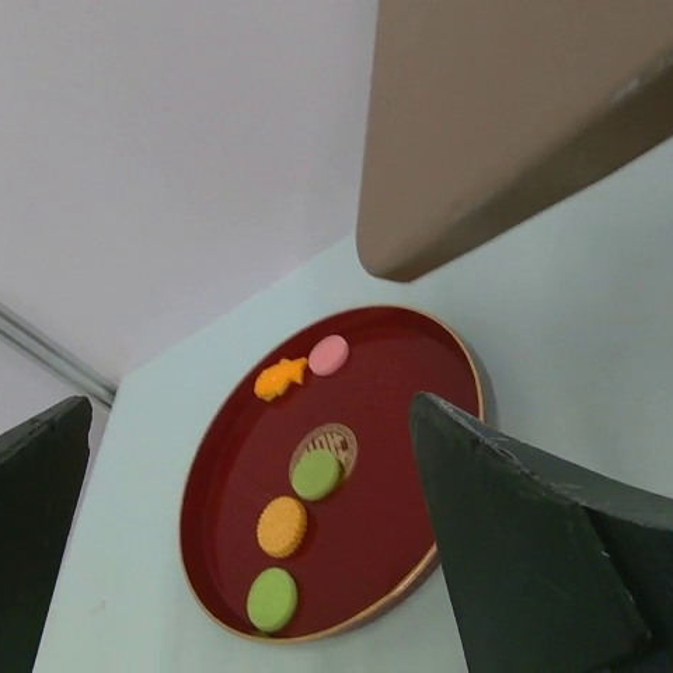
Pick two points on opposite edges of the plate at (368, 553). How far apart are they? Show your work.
Real size ≈ 29.1 cm
Opposite edges: (274, 641), (379, 306)
Size in the image = √((379 − 274)² + (641 − 306)²) = 351 px
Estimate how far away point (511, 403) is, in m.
0.382
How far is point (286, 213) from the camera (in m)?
0.655
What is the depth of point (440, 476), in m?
0.125
